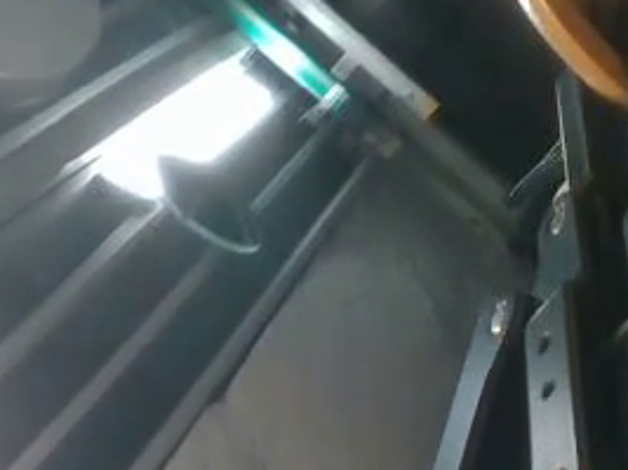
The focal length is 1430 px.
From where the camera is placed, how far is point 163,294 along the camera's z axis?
2.935 m

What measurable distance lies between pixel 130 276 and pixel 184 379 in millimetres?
272

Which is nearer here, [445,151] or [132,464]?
[132,464]

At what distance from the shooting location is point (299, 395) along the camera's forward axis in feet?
9.490

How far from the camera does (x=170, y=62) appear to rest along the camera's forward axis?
3555 millimetres

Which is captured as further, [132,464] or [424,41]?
[424,41]

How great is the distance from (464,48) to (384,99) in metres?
0.322

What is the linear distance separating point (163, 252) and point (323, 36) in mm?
985

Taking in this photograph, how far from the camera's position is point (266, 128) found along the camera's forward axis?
3.656 meters

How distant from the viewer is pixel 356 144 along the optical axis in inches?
149.68

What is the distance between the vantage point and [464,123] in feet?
13.091

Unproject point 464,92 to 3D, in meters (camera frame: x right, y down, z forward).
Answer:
(0.417, -0.398, 3.966)

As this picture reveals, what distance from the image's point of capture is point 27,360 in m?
2.615

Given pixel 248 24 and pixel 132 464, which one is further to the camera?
pixel 248 24

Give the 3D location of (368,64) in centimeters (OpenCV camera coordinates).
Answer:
(14.0, -44.2, 371.2)

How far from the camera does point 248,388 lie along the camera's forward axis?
110.93 inches

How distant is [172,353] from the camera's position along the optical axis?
2.828m

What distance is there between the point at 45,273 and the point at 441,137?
1.311 m

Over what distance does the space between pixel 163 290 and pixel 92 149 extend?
35.3cm

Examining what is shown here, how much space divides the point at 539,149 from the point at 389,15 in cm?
55.8

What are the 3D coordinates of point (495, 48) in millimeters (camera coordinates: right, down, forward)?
(496, -515, 3906)
